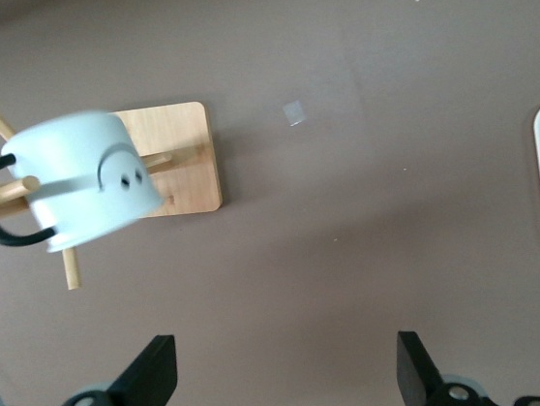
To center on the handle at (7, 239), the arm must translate left.
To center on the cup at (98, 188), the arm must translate left.
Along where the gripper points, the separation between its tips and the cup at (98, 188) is 12 cm.
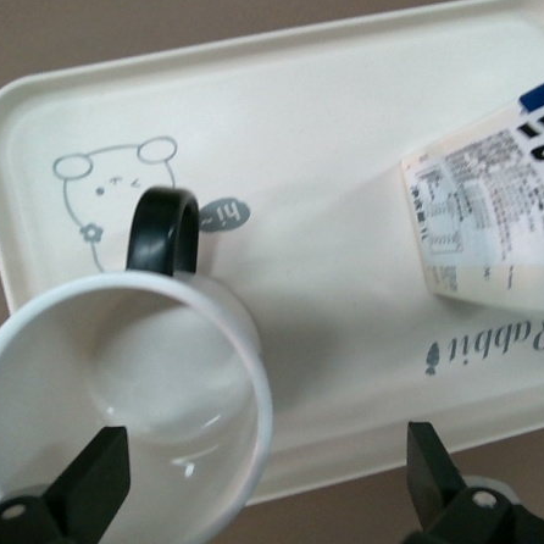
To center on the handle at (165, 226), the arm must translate left.
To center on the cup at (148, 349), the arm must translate left.
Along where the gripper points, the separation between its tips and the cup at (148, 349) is 7 cm.
